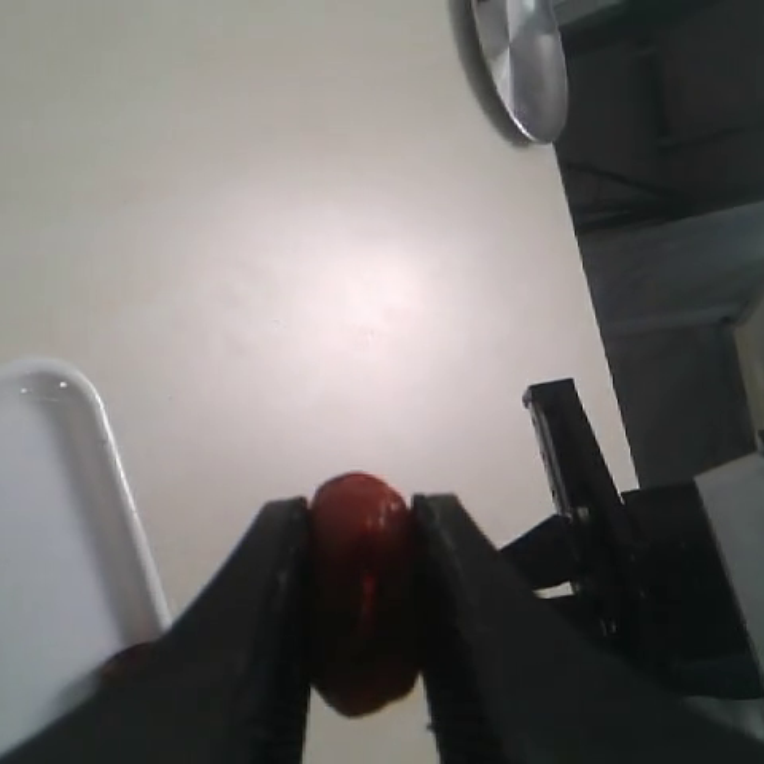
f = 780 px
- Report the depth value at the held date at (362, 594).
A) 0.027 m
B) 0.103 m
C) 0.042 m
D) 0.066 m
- B
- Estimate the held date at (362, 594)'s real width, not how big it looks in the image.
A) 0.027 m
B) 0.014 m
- B
